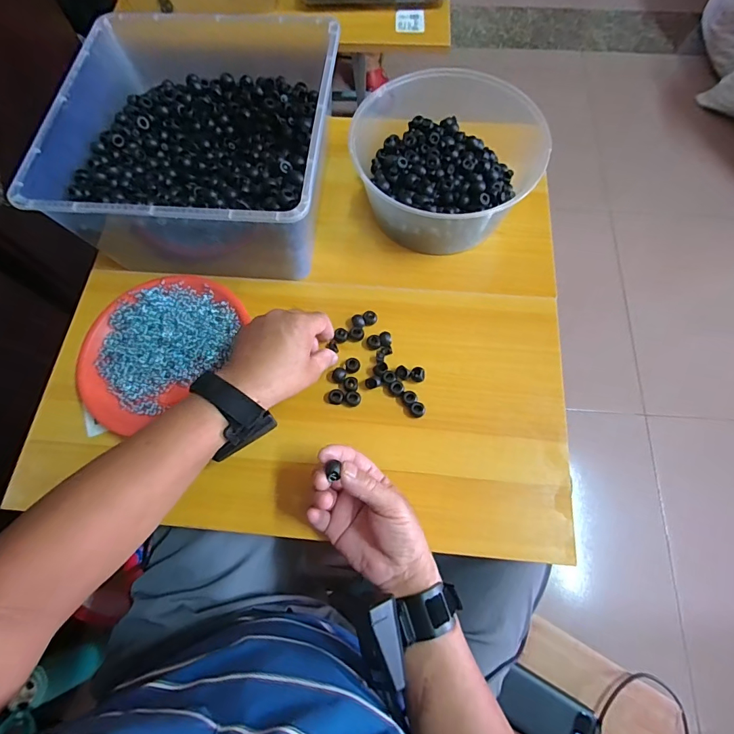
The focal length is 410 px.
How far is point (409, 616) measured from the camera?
351mm

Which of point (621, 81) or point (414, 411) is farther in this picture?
point (621, 81)

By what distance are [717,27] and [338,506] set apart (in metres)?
1.696

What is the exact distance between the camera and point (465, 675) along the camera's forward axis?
33.4 centimetres

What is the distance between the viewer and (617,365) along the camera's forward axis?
953mm

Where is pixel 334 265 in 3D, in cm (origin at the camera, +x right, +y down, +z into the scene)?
(-4.3, -13.4, 53.5)

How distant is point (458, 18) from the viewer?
1348 millimetres

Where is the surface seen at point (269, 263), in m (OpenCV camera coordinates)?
(-0.117, -0.125, 0.488)

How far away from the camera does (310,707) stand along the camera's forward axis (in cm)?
28.8

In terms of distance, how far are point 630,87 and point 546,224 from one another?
40.40 inches

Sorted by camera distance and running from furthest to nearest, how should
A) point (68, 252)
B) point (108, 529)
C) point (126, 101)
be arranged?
point (68, 252) → point (126, 101) → point (108, 529)

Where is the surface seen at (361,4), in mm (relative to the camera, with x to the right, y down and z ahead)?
(-8, -607, 679)

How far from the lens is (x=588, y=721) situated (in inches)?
21.37

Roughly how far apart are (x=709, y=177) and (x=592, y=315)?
1.724 feet

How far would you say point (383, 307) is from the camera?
0.502m

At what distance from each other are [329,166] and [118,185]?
266 mm

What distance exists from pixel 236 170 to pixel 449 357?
13.48 inches

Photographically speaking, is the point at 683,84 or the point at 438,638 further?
the point at 683,84

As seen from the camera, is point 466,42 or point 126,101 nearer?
point 126,101

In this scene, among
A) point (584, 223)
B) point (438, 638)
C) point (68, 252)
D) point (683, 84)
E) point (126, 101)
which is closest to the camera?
point (438, 638)

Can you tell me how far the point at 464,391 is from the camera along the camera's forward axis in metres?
0.462

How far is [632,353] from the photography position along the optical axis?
0.948 metres

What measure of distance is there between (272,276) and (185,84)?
0.968ft
